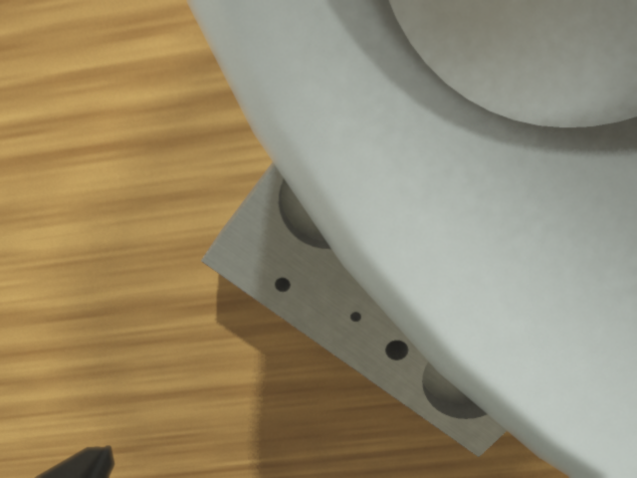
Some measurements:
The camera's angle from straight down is 19 deg.
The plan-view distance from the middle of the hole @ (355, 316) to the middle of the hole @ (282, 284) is 3 cm.
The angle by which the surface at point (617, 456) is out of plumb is 2 deg.
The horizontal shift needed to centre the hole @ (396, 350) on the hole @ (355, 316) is 2 cm.
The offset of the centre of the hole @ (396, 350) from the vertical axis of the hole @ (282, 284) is 5 cm.
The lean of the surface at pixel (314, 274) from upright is 90 deg.
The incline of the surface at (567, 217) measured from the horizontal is 80 deg.
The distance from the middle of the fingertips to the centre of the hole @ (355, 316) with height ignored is 2 cm.
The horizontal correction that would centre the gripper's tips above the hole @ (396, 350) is 4 cm.
